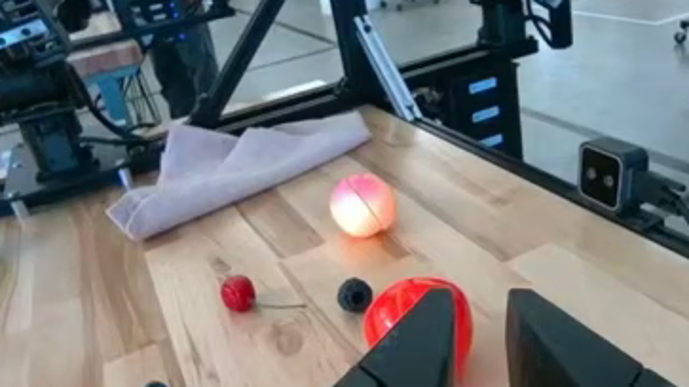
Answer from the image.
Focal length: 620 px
Along the viewing direction, how far away is the spot at 445,19 (cm)? Answer in JSON.
Answer:
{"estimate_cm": 328.3}
What's nearer the camera in this picture, the spot at 534,312 or the spot at 595,147? Answer in JSON.
Answer:
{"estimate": "spot at 534,312"}
The spot at 59,93 — depth (cm)? Answer in JSON.
Answer:
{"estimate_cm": 63.9}
What depth does the camera see the spot at 107,230 at (cm)? Answer in JSON.
Answer:
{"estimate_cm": 58.0}
Depth of the spot at 242,370 from the viewer (cm)? Answer in JSON.
Answer:
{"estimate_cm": 36.5}
Estimate depth: the spot at 642,63. Measure in cm. Answer in JSON.
Answer:
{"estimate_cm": 294.9}
Can you estimate how far the spot at 59,93 is from the spot at 534,312 (cm)? Answer in JSON.
Answer:
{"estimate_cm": 63.5}
